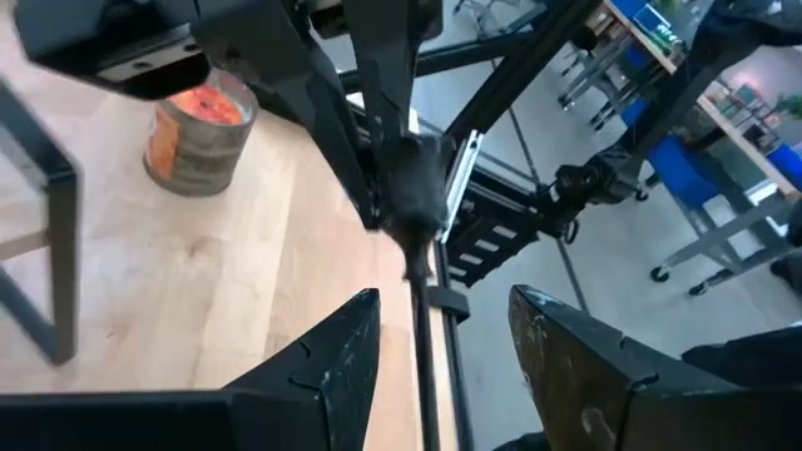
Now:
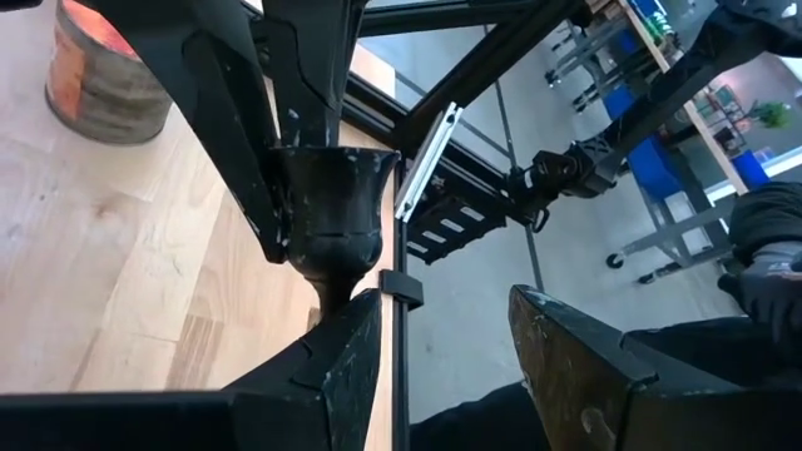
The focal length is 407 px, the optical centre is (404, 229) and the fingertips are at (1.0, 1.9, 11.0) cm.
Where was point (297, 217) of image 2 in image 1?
[384, 192]
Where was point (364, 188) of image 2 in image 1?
[431, 164]
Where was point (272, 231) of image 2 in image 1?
[368, 205]
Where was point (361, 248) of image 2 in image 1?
[434, 209]
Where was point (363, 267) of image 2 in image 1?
[436, 225]
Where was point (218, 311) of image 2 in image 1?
[293, 328]
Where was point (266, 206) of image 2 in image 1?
[362, 186]
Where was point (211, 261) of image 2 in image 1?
[281, 286]
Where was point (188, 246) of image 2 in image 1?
[262, 274]
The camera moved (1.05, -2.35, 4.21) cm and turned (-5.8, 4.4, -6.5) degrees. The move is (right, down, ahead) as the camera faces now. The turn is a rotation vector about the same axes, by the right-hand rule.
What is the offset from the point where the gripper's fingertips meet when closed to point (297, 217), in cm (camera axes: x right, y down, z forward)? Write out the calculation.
In image 1: (384, 192)
Lens distortion: small
With the camera's turn undone = (384, 192) rotated by (5.8, -4.4, 6.5) degrees = (359, 146)
Disparity in y = 146 - 217 = -71 px
Pixels from centre = 146 - 229 = -83 px
Depth = (focal length * move down - pixels from centre * move ahead) / disparity = (407 * (-2.35) - (-83) * 4.21) / (-71) = (-956.45 - (-349.43)) / (-71) = -607.02 / (-71) = 8.5 cm
Right of the camera = (x - centre x) * depth / focal length = (297 - 404) * 8.5 / 407 = -2.2 cm
Down from the camera = (y - centre y) * depth / focal length = (217 - 229) * 8.5 / 407 = -0.3 cm
From the fingertips = (right, down, depth) - fingertips = (-2.2, -0.3, 8.5) - (1.0, 1.9, 11.0) = (-3.2, -2.2, -2.5) cm
Would the fingertips close on that exact spot? no
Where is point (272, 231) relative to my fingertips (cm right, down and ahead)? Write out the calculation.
In image 1: (368, 205)
Lens distortion: small
With the camera's turn undone = (368, 205) rotated by (5.8, -4.4, 6.5) degrees = (341, 157)
Disparity in y = 157 - 231 = -74 px
Pixels from centre = 157 - 229 = -72 px
Depth = (focal length * move down - pixels from centre * move ahead) / disparity = (407 * (-2.35) - (-72) * 4.21) / (-74) = (-956.45 - (-303.12)) / (-74) = -653.33 / (-74) = 8.8 cm
Right of the camera = (x - centre x) * depth / focal length = (272 - 404) * 8.8 / 407 = -2.9 cm
Down from the camera = (y - centre y) * depth / focal length = (231 - 229) * 8.8 / 407 = 0.0 cm
From the fingertips = (right, down, depth) - fingertips = (-2.9, 0.0, 8.8) - (1.0, 1.9, 11.0) = (-3.9, -1.9, -2.2) cm
Would the fingertips close on that exact spot? no
